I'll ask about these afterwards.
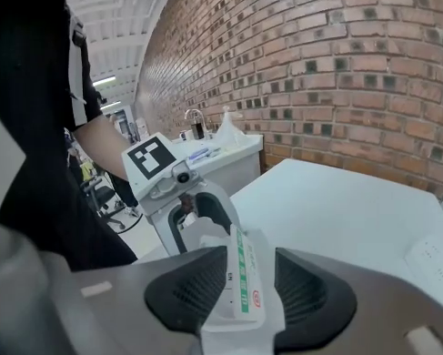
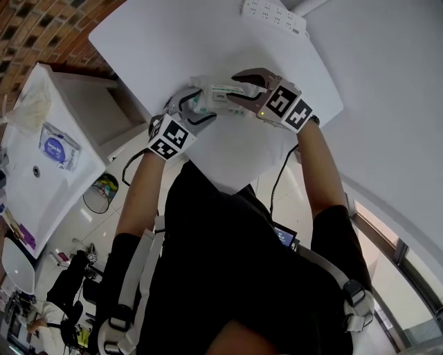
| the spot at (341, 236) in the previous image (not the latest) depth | 18.6cm |
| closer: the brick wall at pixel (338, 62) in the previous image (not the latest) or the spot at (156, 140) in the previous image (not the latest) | the spot at (156, 140) in the previous image (not the latest) |
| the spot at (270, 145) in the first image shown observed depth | 67.4cm |
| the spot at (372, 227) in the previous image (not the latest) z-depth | 16.7cm |
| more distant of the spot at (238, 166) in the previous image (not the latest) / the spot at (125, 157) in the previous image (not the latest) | the spot at (238, 166) in the previous image (not the latest) |
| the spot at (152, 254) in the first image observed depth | 28.5cm |
